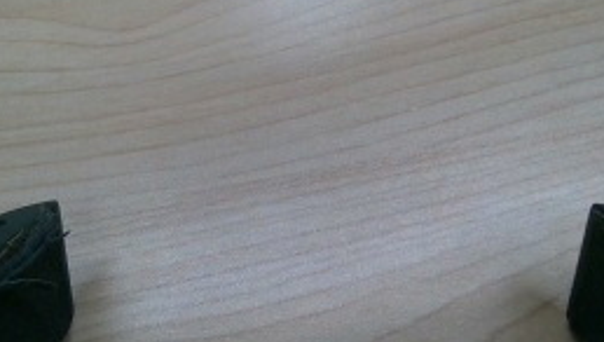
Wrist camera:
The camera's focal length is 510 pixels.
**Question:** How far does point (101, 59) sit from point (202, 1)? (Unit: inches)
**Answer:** 1.2 in

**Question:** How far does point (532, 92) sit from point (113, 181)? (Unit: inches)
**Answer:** 3.8 in

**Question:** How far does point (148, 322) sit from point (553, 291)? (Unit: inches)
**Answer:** 3.0 in

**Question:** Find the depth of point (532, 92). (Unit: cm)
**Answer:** 12.2 cm

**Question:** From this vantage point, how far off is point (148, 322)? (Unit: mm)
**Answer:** 91 mm

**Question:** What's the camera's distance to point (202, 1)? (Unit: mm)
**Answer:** 130 mm

